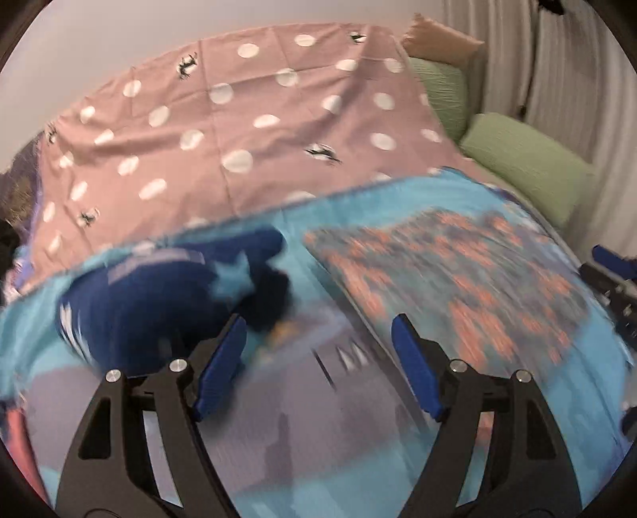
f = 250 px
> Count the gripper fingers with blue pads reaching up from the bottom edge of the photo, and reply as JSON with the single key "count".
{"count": 2}
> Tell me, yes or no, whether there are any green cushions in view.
Yes, there are.
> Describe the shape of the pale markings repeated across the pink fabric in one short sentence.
They are round dots.
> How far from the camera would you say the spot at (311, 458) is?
The spot at (311, 458) has a depth from the camera of 4.7 inches.
